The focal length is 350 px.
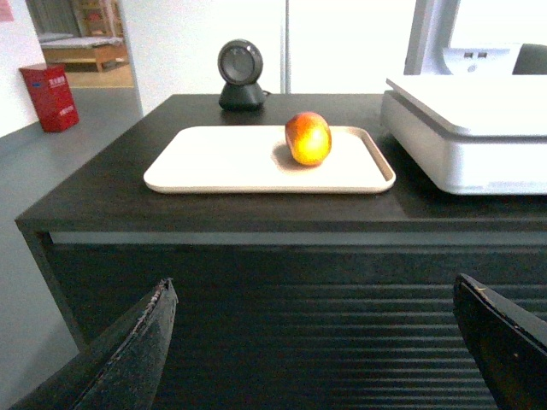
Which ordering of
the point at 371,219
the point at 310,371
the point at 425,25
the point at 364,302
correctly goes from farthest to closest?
the point at 425,25
the point at 310,371
the point at 364,302
the point at 371,219

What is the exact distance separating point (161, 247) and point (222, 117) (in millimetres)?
378

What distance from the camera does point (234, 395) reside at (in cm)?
47.9

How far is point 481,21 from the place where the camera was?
0.566 metres

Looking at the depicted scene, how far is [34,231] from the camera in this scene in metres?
0.368

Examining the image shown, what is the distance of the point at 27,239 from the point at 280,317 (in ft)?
0.971

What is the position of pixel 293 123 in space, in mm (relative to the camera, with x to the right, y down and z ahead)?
(16, -122, 471)

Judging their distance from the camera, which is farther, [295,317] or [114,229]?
[295,317]

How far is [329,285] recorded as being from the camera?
391 mm

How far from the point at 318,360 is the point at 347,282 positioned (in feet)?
0.435

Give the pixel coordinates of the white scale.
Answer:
(479, 120)

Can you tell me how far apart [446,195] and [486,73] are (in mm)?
390

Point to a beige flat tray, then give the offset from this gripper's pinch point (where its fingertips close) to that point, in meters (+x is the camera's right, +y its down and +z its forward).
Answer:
(223, 163), offset (-0.090, -0.091, 0.379)

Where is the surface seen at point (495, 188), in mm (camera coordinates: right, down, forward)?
(221, -25, 356)

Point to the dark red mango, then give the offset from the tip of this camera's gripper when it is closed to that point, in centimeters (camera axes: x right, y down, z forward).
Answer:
(308, 139), offset (2.5, -11.6, 33.9)

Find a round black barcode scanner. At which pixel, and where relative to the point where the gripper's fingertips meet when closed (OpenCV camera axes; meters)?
(240, 76), offset (-0.094, -0.303, 0.607)

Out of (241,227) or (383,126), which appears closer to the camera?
(241,227)

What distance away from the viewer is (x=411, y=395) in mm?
484

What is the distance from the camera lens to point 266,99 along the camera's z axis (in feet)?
2.642

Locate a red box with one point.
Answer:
(50, 96)

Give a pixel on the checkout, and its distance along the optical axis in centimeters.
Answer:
(257,214), 36.5 centimeters

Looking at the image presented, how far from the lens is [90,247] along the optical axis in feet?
1.239

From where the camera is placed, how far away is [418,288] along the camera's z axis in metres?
0.392
